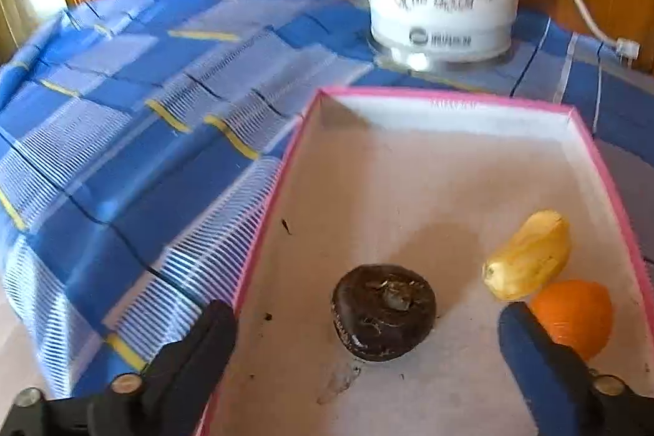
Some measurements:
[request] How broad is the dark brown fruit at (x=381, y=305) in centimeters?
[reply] 4.3 cm
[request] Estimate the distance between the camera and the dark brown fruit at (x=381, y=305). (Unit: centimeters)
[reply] Somewhere near 15.0 cm.
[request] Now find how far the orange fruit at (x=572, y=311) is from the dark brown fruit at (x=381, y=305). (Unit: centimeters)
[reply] About 7.7 cm, straight-line.
